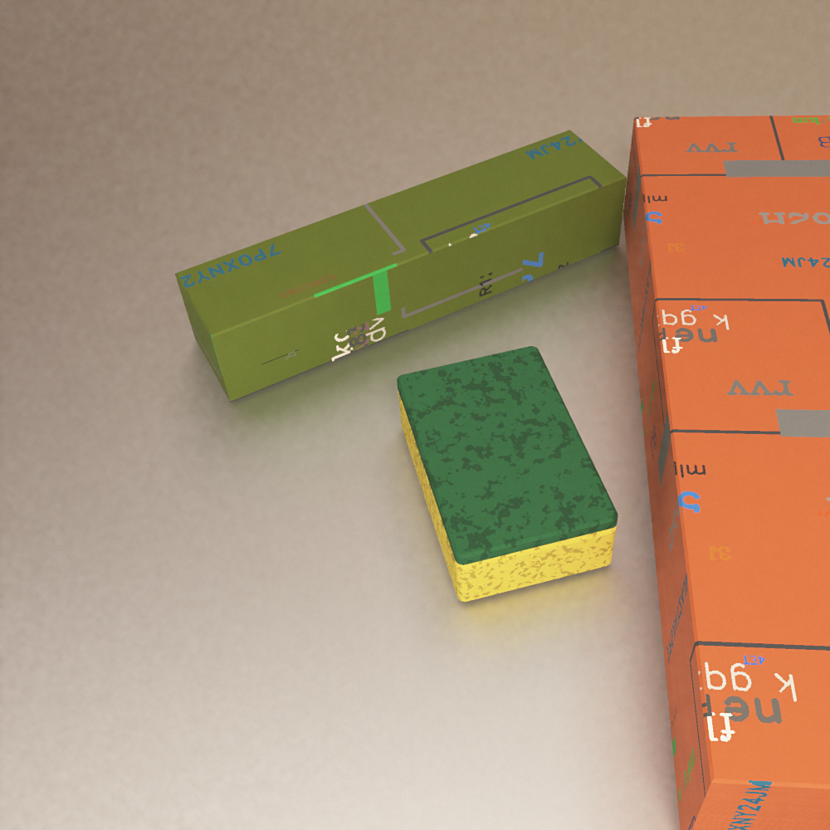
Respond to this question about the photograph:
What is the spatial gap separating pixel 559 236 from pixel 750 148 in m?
0.089

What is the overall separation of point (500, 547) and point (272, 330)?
0.454ft

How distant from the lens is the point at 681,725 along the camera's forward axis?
11.73 inches

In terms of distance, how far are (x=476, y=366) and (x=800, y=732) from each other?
0.590 feet

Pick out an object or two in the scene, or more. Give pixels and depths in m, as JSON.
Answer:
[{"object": "box", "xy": [400, 261], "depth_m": 0.418}]

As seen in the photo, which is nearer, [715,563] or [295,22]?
[715,563]

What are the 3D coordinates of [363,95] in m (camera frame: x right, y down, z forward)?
(-0.029, -0.185, 0.581)

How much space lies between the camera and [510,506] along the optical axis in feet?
1.125

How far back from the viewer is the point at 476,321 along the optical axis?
44.9 centimetres

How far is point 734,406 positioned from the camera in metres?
0.335

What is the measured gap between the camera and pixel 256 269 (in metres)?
0.420

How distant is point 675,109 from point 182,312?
290mm

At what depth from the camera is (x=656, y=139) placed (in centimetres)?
43.9

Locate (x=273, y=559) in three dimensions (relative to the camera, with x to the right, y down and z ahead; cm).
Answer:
(-5.2, 5.3, 37.1)

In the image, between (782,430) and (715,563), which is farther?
(782,430)

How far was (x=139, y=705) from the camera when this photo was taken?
1.099ft

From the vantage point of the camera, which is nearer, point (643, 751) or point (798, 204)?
point (643, 751)

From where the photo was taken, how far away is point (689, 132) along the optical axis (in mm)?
442
